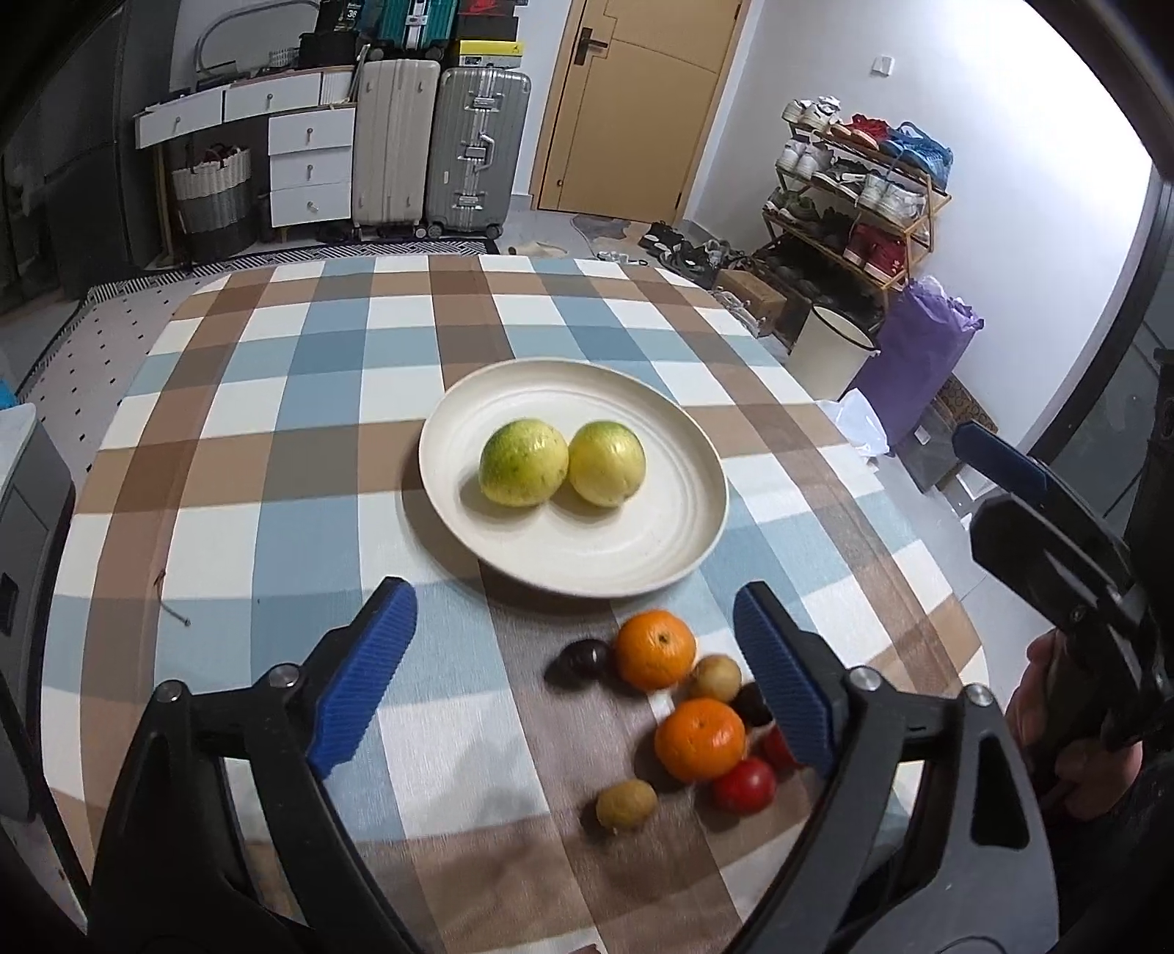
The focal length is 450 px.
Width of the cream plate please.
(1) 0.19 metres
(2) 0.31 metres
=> 1
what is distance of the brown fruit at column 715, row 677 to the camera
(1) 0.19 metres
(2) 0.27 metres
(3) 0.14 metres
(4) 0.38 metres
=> 1
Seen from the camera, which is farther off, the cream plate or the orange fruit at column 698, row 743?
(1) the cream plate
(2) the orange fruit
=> 1
